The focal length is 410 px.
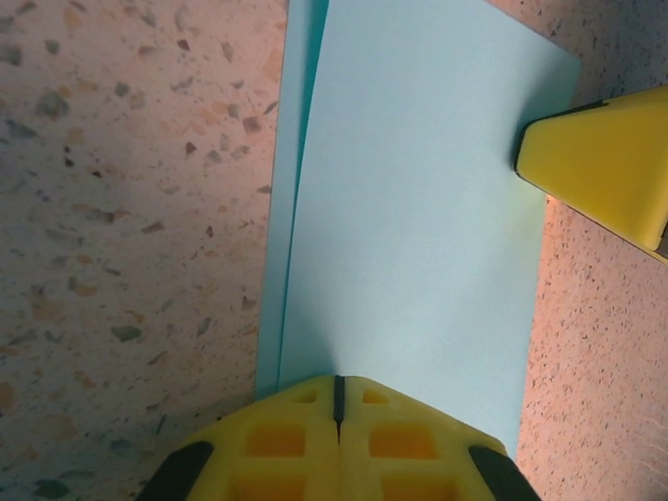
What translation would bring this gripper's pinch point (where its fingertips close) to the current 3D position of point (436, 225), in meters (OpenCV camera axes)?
(0.025, -0.040, 0.013)

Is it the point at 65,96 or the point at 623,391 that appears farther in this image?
the point at 623,391

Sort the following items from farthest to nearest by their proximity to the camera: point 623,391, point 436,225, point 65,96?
point 623,391, point 436,225, point 65,96

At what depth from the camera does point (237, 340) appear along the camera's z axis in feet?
0.256

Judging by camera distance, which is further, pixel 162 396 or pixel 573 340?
pixel 573 340

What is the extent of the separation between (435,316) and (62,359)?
87mm

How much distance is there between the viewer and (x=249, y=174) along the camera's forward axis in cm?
7.3

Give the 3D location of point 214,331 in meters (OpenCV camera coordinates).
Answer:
(-0.022, 0.015, 0.075)

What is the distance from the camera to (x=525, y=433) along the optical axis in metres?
0.162

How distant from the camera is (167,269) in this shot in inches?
2.66

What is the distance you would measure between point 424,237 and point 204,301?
0.057 metres

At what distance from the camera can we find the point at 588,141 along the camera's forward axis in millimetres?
101

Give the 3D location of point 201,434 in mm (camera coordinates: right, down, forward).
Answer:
(-22, 30, 67)

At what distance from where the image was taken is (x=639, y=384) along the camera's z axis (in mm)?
244

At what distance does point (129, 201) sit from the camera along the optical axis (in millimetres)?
62

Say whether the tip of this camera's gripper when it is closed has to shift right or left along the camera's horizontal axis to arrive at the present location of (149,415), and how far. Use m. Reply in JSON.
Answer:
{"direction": "left", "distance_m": 0.034}

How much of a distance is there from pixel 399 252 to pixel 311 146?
35 mm

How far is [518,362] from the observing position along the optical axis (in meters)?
0.147

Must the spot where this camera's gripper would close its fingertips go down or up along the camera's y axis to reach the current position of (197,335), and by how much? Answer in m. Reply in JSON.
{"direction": "up", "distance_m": 0.019}

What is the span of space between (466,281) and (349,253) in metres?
0.045

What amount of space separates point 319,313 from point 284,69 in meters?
0.049

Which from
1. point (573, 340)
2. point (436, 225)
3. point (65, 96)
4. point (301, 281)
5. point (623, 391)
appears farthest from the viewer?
point (623, 391)

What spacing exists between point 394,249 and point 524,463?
0.427 feet

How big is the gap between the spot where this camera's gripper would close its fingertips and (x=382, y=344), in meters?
0.018

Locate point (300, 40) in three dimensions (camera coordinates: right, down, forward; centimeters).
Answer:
(-0.6, -3.8, 7.4)

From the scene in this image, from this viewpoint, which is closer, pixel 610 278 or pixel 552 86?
pixel 552 86

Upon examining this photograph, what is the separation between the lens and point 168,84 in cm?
6.2
